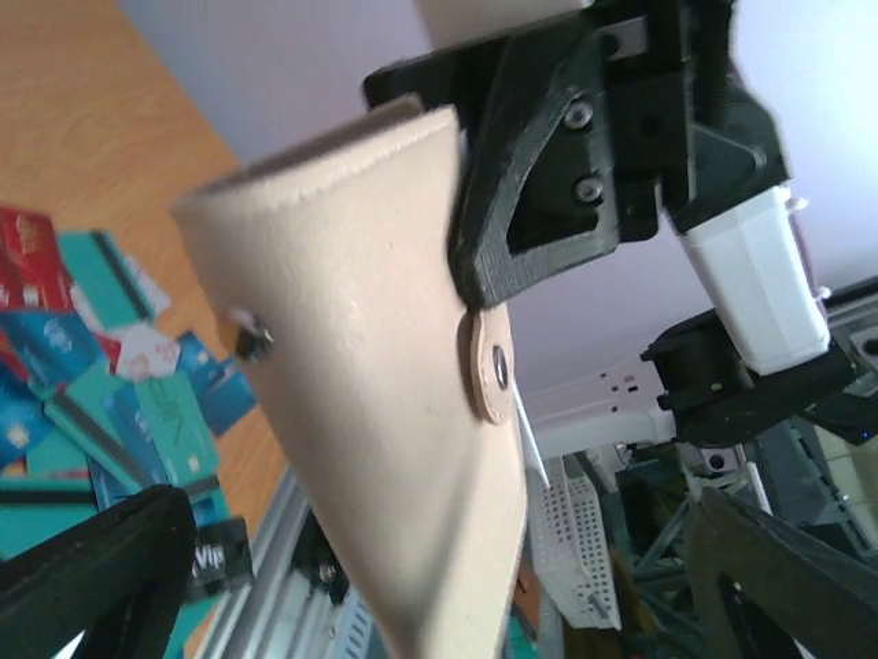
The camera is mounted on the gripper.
the red card at (25, 229) left or right of hand: Left.
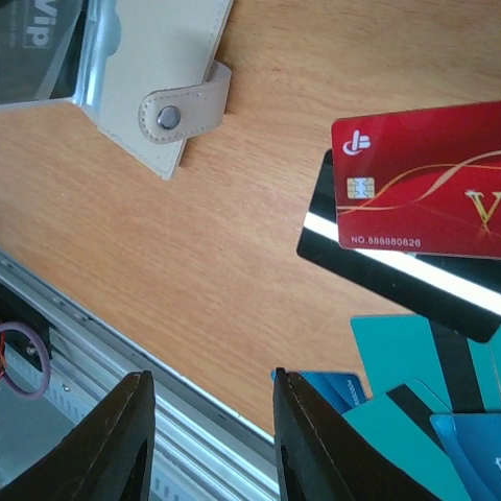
the red VIP credit card left or right of hand: Right.
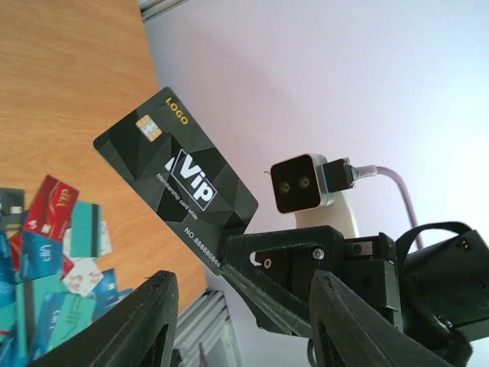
the black VIP card at (158, 148) left or right of hand: Left.
